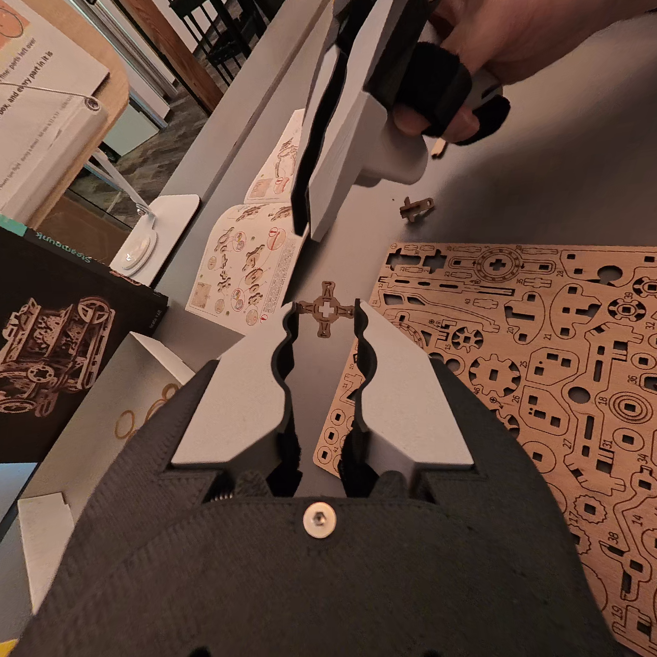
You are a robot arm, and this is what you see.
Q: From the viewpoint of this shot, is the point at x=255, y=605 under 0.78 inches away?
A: Nope.
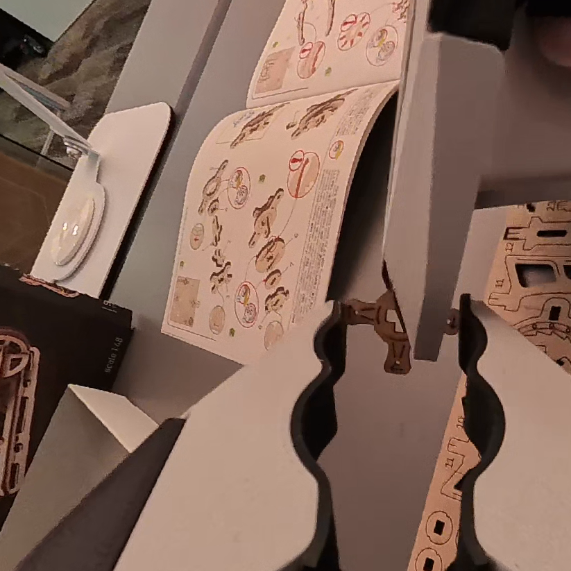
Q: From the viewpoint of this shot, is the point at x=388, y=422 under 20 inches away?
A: Yep.
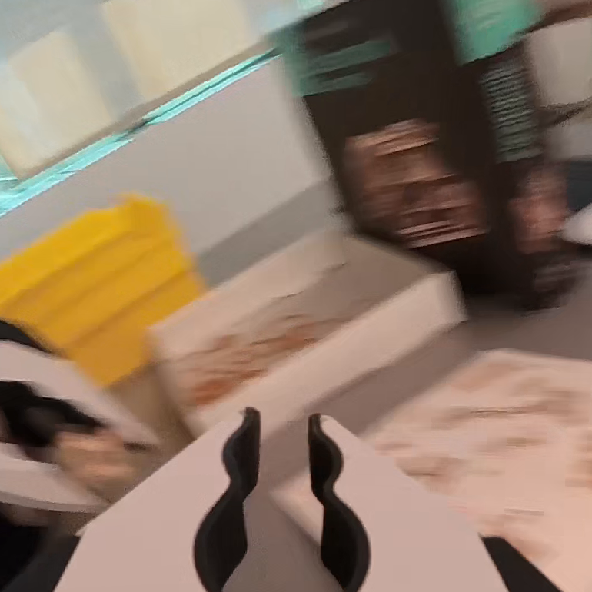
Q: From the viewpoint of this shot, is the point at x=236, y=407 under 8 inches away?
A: Nope.
